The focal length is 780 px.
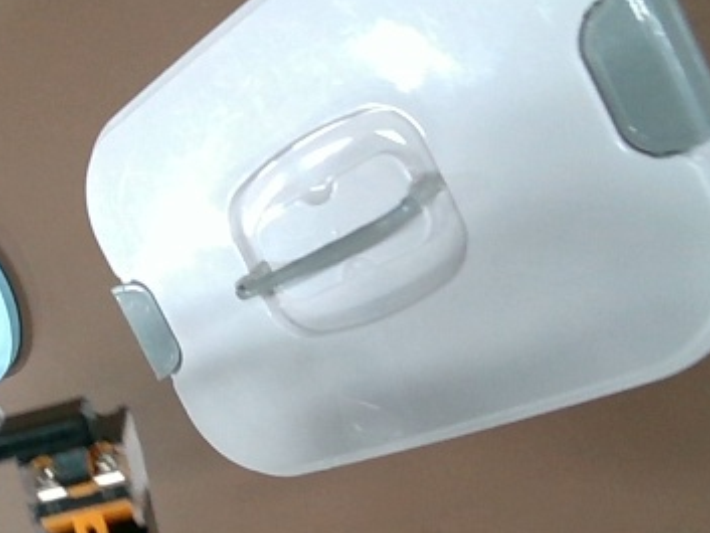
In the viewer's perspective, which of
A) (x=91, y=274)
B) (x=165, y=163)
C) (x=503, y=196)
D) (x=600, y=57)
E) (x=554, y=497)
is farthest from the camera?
(x=91, y=274)

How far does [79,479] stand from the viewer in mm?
207

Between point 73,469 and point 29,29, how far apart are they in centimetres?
56.2

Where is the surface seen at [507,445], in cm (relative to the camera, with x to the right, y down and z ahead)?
(10.7, 12.7, 56.0)

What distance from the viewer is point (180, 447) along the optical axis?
28.39 inches

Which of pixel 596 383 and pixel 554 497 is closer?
pixel 596 383

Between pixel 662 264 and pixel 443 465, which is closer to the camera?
pixel 662 264

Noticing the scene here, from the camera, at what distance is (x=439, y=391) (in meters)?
0.393

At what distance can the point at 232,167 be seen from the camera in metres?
0.413

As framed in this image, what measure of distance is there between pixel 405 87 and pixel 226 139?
0.345ft

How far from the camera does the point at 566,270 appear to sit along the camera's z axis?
0.346 metres

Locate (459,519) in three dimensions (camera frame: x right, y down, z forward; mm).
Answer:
(79, 194, 597)

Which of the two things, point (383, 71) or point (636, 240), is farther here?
point (383, 71)

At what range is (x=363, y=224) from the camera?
0.387 m

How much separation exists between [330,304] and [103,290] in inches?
14.68

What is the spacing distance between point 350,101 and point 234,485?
44.6 cm

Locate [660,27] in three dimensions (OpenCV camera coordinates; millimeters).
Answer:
(111, -87, 304)

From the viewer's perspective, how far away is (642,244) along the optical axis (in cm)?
32.9

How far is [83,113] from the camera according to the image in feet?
2.156

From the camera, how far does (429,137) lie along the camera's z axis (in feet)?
1.176

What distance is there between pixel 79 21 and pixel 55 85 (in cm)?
6.5

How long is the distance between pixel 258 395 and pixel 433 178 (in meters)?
0.170

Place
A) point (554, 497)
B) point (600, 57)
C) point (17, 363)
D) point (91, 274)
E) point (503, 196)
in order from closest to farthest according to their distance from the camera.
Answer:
point (600, 57)
point (503, 196)
point (554, 497)
point (91, 274)
point (17, 363)
